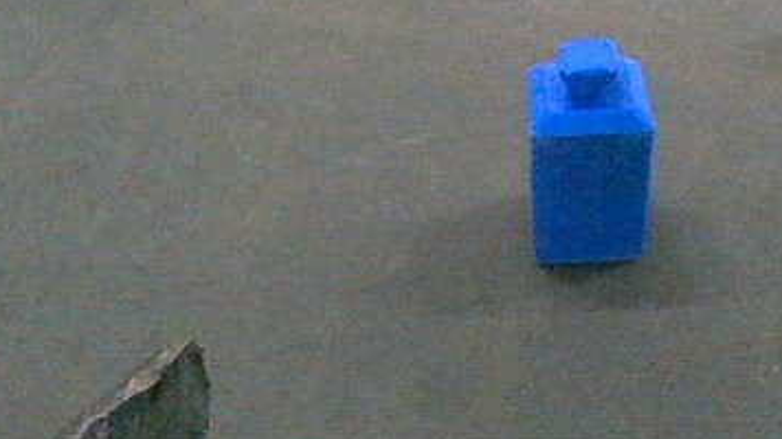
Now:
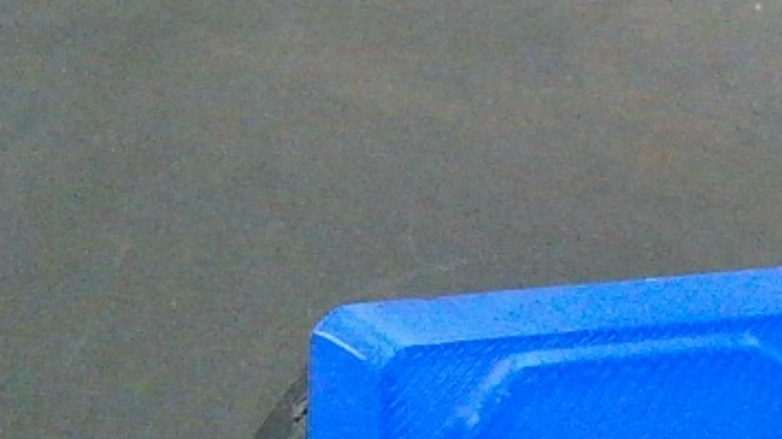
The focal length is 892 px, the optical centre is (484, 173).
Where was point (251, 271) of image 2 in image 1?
[240, 157]
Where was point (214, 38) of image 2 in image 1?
out of view
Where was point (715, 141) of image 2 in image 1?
[641, 30]
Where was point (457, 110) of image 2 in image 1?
[414, 27]
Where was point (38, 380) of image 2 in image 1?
[61, 251]
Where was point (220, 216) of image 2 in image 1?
[210, 121]
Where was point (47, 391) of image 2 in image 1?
[69, 258]
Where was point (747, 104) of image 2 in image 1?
[670, 0]
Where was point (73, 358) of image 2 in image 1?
[90, 233]
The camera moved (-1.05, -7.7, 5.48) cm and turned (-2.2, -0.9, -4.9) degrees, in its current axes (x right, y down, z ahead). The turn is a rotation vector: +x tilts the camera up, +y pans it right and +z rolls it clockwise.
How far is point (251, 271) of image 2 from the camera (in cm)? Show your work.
Match in image 1: (240, 157)
Lens distortion: small
With the camera's turn undone = (240, 157) rotated by (2.2, 0.9, 4.9) degrees = (258, 103)
Shift in y = 103 - 271 = -168 px
Pixels from centre = 103 - 173 = -70 px
Depth = (focal length * move down - pixels from centre * move ahead) / shift = (892 * (-7.7) - (-70) * 5.48) / (-168) = (-6868.4 - (-383.6)) / (-168) = -6484.8 / (-168) = 38.6 cm
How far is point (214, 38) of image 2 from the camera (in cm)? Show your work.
Match in image 1: out of view, so can't triangulate
Depth by eye ≈ 52.5 cm
